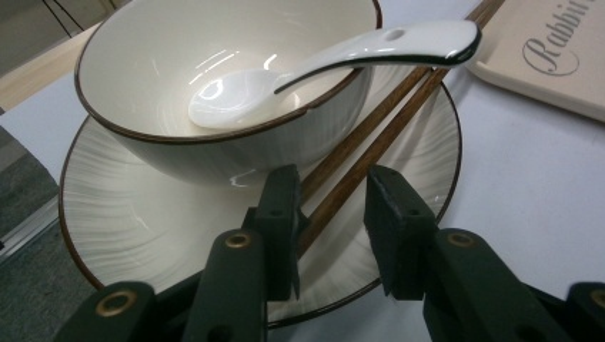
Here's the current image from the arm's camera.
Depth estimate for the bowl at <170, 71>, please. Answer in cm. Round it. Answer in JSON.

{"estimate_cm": 15}

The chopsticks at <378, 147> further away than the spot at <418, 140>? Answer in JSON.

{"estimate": false}

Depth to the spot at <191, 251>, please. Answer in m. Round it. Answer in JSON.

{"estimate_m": 0.14}

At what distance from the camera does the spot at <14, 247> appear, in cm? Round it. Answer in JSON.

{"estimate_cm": 101}

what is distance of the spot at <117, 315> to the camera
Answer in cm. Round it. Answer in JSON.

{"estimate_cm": 5}

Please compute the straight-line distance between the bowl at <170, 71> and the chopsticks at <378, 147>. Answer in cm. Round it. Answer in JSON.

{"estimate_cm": 11}

